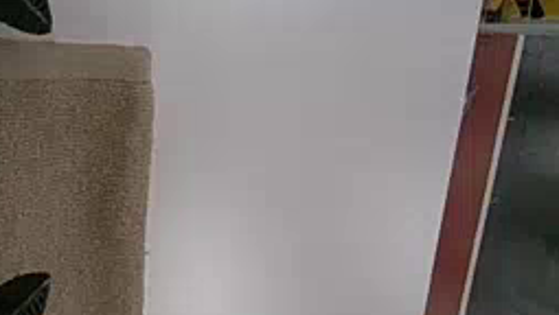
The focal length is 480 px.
Question: Where along the depth axis is pixel (x=93, y=305), counting from the camera?
A) 24.6 cm B) 44.9 cm
Answer: A

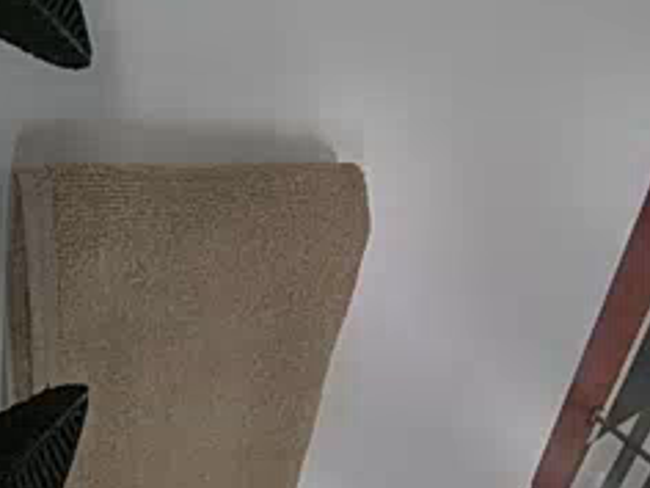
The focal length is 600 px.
Question: Where along the depth axis is pixel (x=596, y=216), counting from the camera?
A) 23.1 cm B) 50.6 cm
Answer: B

